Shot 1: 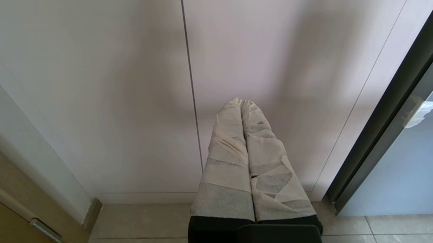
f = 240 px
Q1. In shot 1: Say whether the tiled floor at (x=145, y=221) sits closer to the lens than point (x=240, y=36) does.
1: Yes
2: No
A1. 2

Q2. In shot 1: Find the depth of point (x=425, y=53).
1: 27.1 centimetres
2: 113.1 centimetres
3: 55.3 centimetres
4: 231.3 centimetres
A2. 3

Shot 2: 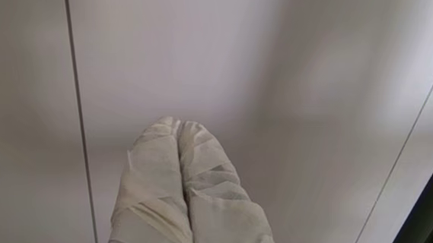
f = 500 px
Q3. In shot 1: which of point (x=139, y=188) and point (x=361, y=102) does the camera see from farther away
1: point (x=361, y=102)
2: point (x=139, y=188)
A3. 2

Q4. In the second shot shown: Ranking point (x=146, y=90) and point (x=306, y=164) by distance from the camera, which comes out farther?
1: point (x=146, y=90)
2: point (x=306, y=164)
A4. 2

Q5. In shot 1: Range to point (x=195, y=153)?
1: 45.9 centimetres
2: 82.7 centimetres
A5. 2

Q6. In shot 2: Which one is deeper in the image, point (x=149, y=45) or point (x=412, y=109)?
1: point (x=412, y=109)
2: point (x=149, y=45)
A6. 1

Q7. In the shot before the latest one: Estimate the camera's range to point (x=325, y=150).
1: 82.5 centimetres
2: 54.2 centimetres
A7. 1

